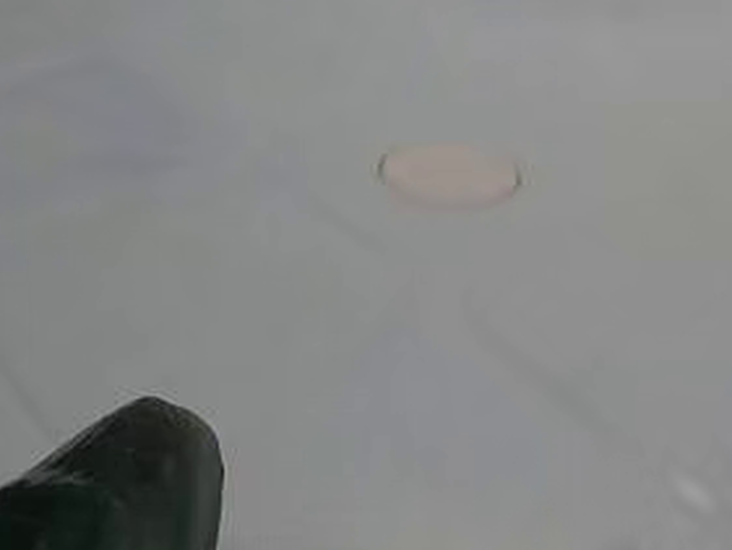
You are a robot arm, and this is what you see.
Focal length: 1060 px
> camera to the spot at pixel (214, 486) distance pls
10.4 cm
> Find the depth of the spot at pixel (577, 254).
30.9 cm
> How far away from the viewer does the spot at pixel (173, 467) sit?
8.9 cm
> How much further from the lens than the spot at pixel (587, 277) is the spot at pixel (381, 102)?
10.0 cm
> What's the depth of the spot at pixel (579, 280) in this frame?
29.6 cm
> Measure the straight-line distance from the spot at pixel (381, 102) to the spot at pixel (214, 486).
30.6 cm
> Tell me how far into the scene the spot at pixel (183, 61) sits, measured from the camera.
42.9 cm
